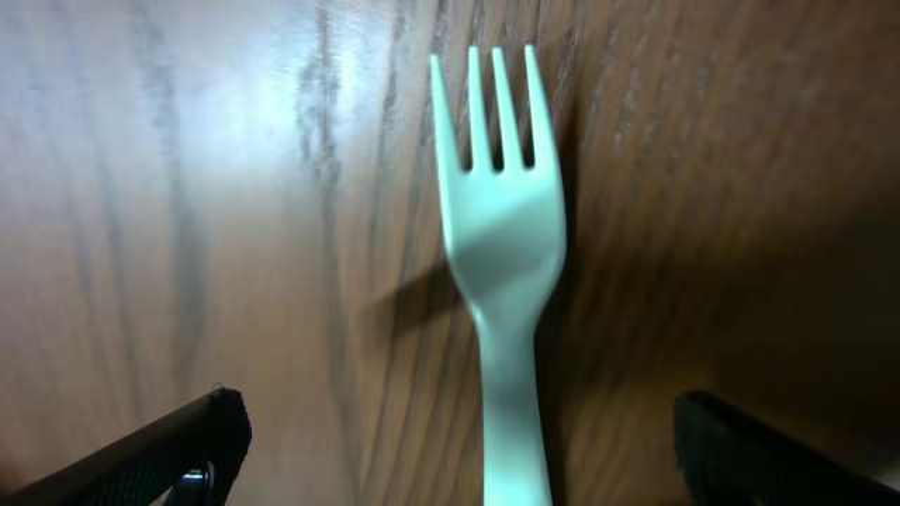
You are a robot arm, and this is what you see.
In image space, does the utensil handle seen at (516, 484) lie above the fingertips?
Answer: No.
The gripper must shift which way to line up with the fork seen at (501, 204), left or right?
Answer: Right, no doubt.
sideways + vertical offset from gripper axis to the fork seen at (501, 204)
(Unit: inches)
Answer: Move the gripper 0.4 in right and 1.6 in up.
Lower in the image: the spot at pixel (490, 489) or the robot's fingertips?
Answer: In the image, the spot at pixel (490, 489) appears lower than the robot's fingertips.
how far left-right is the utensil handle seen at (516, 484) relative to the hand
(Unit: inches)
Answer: Close to 0.7 in right.
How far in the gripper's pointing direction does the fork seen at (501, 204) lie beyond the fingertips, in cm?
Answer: 2.0 cm in the pointing direction.
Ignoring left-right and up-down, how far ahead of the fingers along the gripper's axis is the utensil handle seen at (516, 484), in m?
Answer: That'd be 0.011 m.
